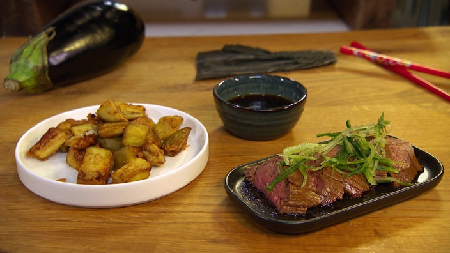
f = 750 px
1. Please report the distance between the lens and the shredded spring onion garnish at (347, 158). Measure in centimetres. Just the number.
78.9
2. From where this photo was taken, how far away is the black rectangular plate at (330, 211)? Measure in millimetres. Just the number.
748
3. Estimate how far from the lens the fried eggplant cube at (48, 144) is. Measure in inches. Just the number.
33.5
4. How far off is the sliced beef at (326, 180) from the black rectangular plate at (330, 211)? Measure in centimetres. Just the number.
3.6
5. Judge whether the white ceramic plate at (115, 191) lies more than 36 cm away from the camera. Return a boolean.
true
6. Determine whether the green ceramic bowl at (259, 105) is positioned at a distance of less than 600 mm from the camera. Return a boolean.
false
